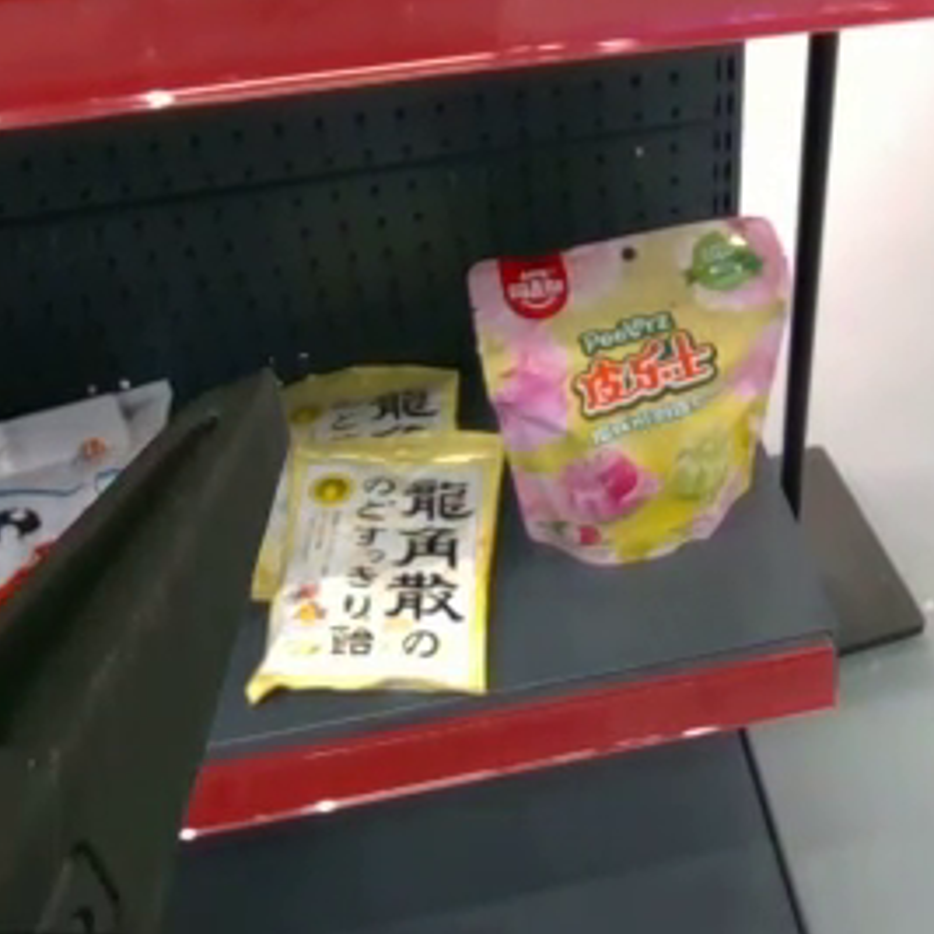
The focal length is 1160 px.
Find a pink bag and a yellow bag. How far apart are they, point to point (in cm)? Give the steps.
Pink bag: at (634, 379), depth ≈ 63.1 cm
Yellow bag: at (376, 536), depth ≈ 69.3 cm
Gap in the image plane ≈ 18.0 cm
Depth gap = 69.3 - 63.1 = 6.2 cm
Straight-line distance = √(gap in the image plane² + depth gap²) = √(18.0² + 6.2²) = 19.0 cm
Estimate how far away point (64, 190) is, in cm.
70.2
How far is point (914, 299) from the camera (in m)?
1.669
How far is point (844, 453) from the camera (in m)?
1.470
